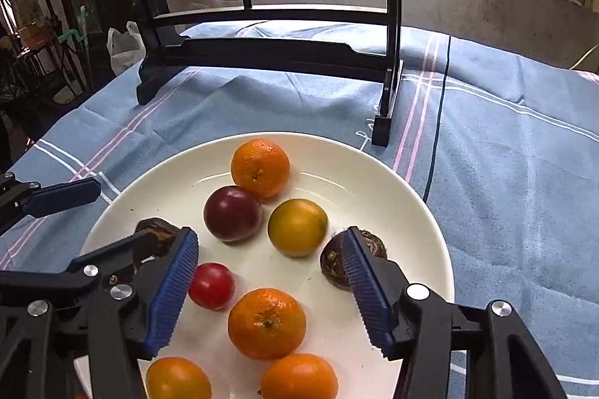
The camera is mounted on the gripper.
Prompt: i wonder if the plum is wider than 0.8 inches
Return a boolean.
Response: True

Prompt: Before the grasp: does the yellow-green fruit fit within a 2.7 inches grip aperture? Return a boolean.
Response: True

